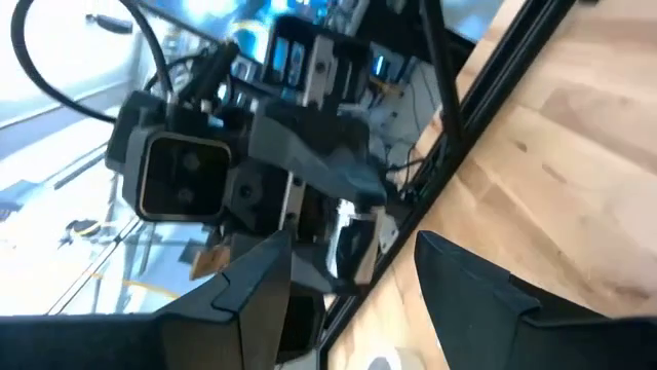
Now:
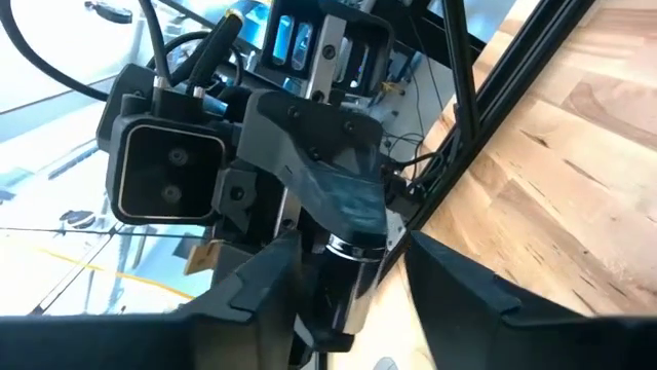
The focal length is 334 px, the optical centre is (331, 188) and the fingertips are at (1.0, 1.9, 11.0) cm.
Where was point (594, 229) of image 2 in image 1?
[567, 230]
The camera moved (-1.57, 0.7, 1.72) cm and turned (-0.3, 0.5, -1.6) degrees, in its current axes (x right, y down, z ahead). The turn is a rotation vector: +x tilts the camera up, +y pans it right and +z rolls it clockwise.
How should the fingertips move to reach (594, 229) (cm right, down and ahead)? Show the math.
Same point in image 1: (567, 230)
Lens distortion: small
With the camera's turn undone = (567, 230) rotated by (0.3, -0.5, 1.6) degrees = (561, 234)
Disparity in x = 561 − 594 = -33 px
Pixels from centre = 561 − 331 = 230 px
Depth = (focal length × move right − pixels from centre × move ahead) / disparity = (334 × (-1.57) − 230 × 1.72) / (-33) = (-524.38 − 395.6) / (-33) = -919.98 / (-33) = 27.9 cm
Right of the camera ≈ 22.4 cm
Down from the camera ≈ 3.5 cm
From the fingertips = (right, down, depth) − fingertips = (22.4, 3.5, 27.9) − (1.0, 1.9, 11.0) = (21.4, 1.6, 16.9) cm
If I closed now, would that point be between the fingertips? no
